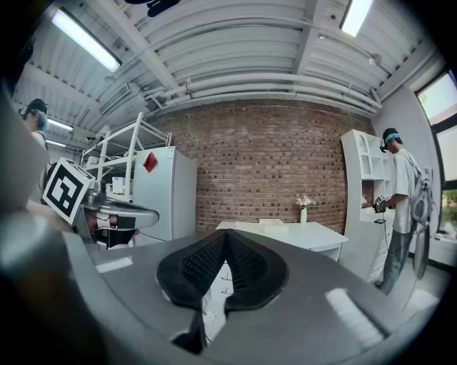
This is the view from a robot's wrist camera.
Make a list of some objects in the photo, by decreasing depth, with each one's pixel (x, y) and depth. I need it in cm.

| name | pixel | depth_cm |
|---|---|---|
| white flower vase | [303, 212] | 109.2 |
| white tray | [270, 226] | 92.7 |
| white refrigerator | [169, 189] | 83.9 |

